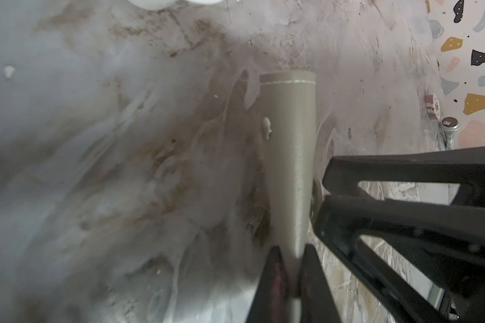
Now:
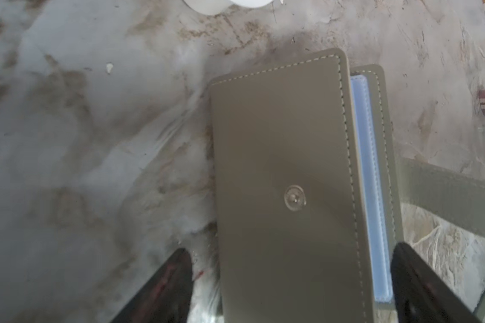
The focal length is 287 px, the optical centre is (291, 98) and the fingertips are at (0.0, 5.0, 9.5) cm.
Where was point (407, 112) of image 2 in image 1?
[364, 119]
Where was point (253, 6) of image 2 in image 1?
[204, 2]
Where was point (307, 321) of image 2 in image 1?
out of view
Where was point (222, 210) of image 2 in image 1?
[165, 241]
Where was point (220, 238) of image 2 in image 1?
[162, 275]
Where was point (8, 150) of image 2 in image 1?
out of view
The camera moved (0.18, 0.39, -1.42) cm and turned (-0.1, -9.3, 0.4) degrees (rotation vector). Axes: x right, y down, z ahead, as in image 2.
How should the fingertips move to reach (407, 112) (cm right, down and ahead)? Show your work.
Same point in image 1: (364, 119)
Lens distortion: small
Without the rotation = (364, 119) rotated by (0.1, 9.3, -0.4) degrees = (416, 119)
Disparity in x = 416 - 407 = 9 px, too small to triangulate
Depth by eye ≈ 26.7 cm
Right of the camera = (x - centre x) × depth / focal length = (407 - 291) × 26.7 / 287 = 10.8 cm
Down from the camera = (y - centre y) × depth / focal length = (112 - 98) × 26.7 / 287 = 1.3 cm
Offset = (right, down, depth) - fingertips = (10.8, 1.3, 26.7) - (0.0, 5.0, 9.5) = (10.8, -3.7, 17.2) cm
Would the fingertips close on that exact spot? no
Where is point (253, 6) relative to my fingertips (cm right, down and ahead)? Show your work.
Same point in image 1: (204, 2)
Lens distortion: small
Without the rotation = (204, 2) rotated by (0.1, 9.3, -0.4) degrees = (252, 5)
Disparity in x = 252 - 253 = -1 px, too small to triangulate
Depth by eye ≈ 11.4 cm
Right of the camera ≈ -1.5 cm
Down from the camera ≈ -3.4 cm
Offset = (right, down, depth) - fingertips = (-1.5, -3.4, 11.4) - (0.0, 5.0, 9.5) = (-1.5, -8.4, 1.9) cm
Would the fingertips close on that exact spot? no
